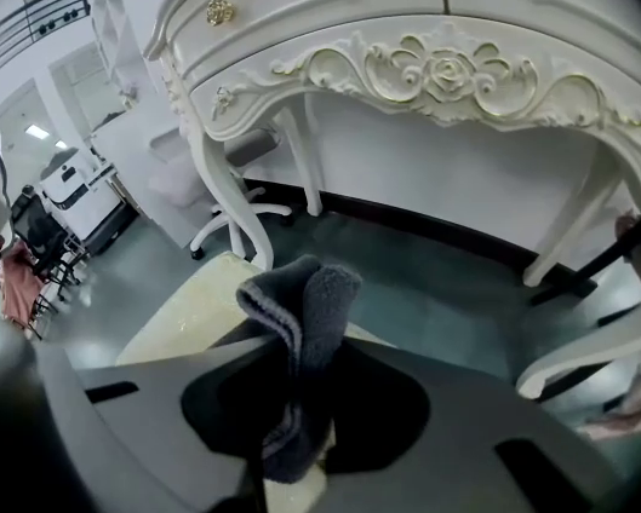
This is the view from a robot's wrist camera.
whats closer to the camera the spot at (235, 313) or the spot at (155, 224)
spot at (235, 313)
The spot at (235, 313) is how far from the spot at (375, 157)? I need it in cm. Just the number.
62.9
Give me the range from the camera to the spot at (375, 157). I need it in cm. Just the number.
56.5
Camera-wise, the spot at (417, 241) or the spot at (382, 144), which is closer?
spot at (382, 144)
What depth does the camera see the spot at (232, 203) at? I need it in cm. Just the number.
44.0
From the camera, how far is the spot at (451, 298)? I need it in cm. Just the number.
52.5
